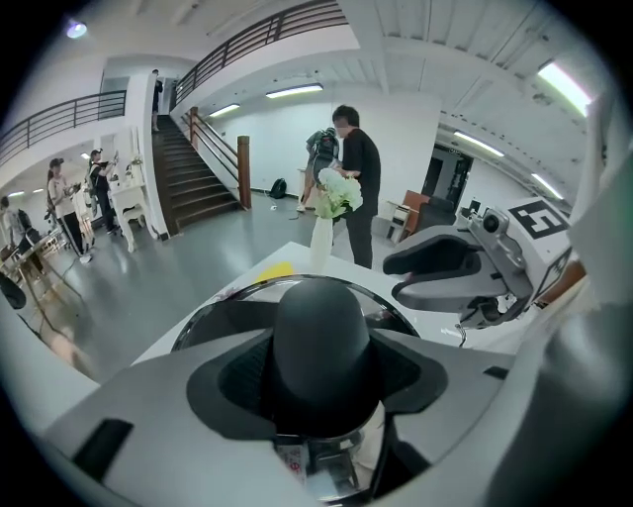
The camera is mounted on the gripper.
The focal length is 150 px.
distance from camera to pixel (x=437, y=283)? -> It's about 10 cm away.
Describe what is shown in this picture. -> A fisheye view from a gripper shows a large white room with people standing around, a dark staircase with railings, and a white table in front with flowers and another gripper-like device bearing a black-and-white marker.
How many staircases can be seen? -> There is one staircase.
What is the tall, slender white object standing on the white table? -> It is a white vase holding pale flowers.
